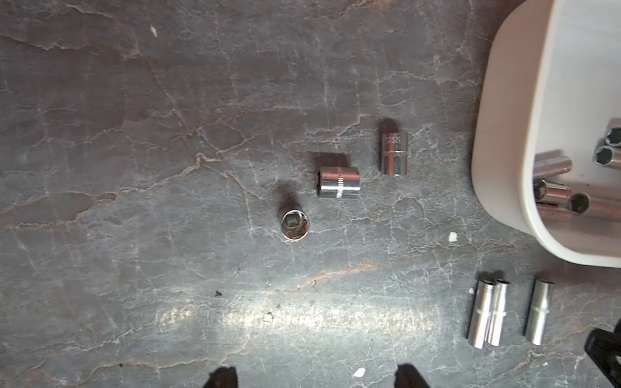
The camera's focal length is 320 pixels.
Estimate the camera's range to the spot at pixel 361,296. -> 22.9 cm
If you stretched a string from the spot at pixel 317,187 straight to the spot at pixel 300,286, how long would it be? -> 6.8 cm
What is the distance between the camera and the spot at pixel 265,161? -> 20.9 cm
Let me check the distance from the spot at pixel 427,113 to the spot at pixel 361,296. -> 12.9 cm
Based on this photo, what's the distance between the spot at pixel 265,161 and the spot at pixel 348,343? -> 13.6 cm
